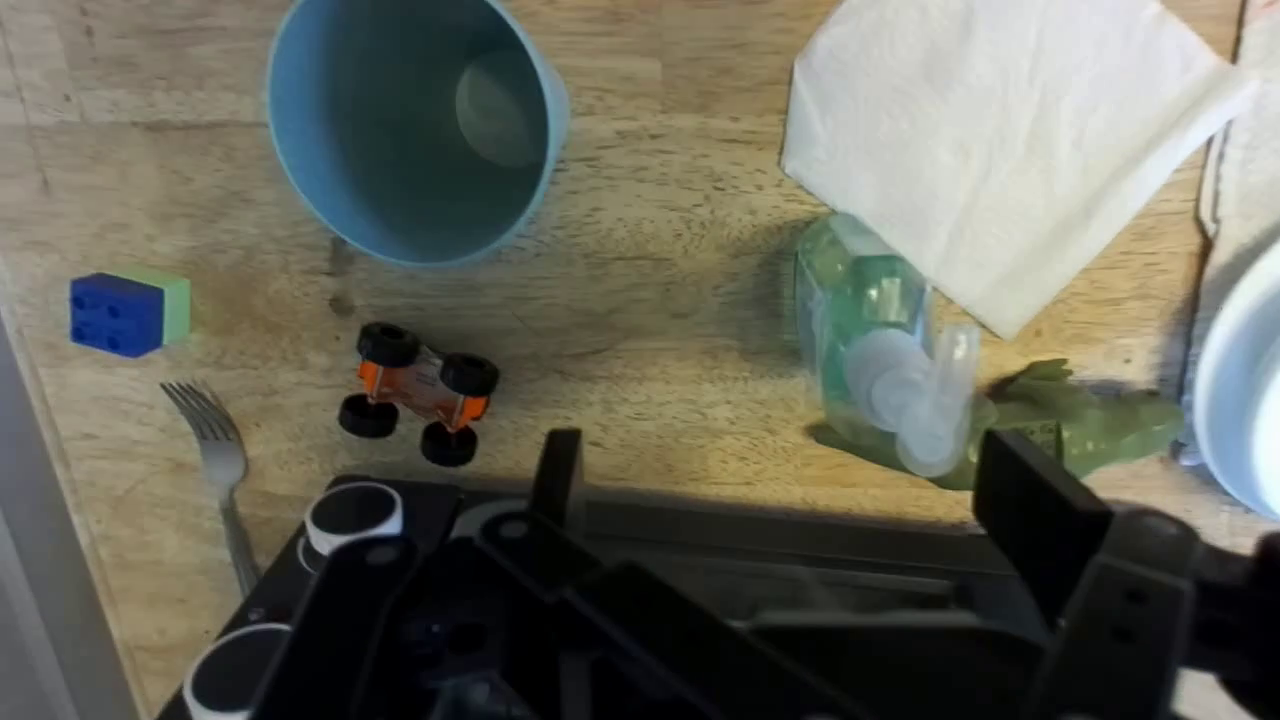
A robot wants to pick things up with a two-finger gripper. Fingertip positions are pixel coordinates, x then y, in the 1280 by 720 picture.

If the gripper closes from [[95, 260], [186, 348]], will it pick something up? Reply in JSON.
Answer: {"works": true}

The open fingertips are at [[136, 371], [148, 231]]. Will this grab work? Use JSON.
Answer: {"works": true}

